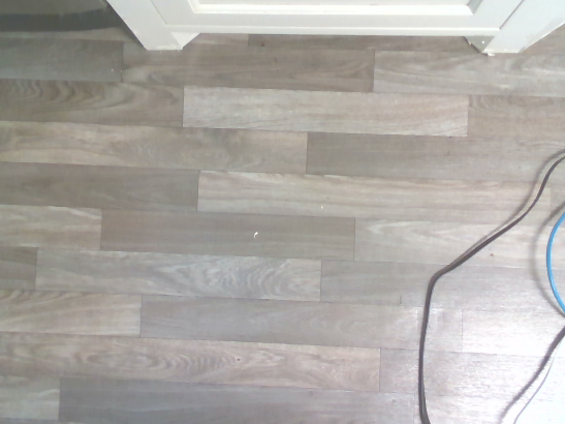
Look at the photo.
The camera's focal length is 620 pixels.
Prompt: Could you estimate how far the grey wood-plank floor at (x=247, y=277) is from the camera? (in millimeters)
Response: Approximately 985mm

Prompt: Using depth, how far is the grey wood-plank floor at (x=247, y=277) from pixel (x=469, y=336)? (in millimeters)
Response: Approximately 355mm

Prompt: From the camera, how far is pixel (x=456, y=110)? (in millimeters)
Response: Approximately 983mm

